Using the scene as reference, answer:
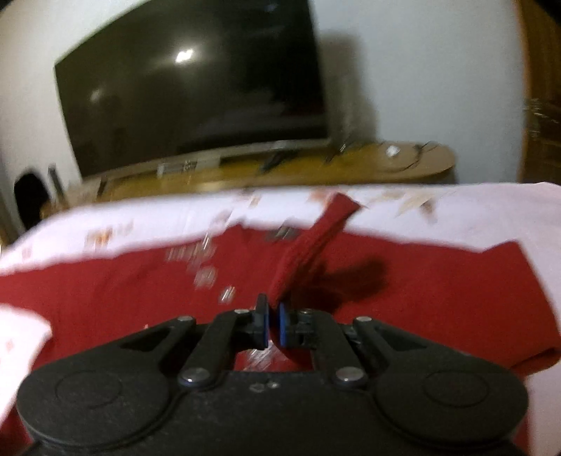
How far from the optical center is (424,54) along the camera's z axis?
2.345 ft

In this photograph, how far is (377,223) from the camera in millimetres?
322

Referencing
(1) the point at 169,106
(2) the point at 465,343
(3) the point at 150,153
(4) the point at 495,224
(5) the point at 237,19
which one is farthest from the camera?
(3) the point at 150,153

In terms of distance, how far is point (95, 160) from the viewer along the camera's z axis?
3.154 feet

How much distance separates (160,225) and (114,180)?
955 millimetres

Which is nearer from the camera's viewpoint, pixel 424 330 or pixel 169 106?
pixel 424 330

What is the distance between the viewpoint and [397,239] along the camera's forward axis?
0.869 feet

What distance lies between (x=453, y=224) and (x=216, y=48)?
81.4 centimetres

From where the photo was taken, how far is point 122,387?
0.046 m

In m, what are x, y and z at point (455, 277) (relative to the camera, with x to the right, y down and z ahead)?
(0.168, 0.035, 0.202)

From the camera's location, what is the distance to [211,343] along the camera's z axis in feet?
0.240

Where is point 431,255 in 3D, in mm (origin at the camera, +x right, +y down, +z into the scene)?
(158, 15, 234)

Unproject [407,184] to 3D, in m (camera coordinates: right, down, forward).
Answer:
(0.370, -0.157, 0.662)

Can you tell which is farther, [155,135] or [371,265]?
[155,135]

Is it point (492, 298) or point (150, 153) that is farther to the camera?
point (150, 153)

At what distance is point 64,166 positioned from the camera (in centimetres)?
125.9

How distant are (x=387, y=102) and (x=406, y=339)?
107.1cm

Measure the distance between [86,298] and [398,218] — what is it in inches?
16.18

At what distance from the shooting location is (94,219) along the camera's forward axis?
1.517ft

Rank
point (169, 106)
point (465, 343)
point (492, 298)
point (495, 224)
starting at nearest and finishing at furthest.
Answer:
point (465, 343) → point (492, 298) → point (495, 224) → point (169, 106)

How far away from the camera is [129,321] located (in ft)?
0.714

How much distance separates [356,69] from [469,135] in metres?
0.572

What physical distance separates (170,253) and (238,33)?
0.724m
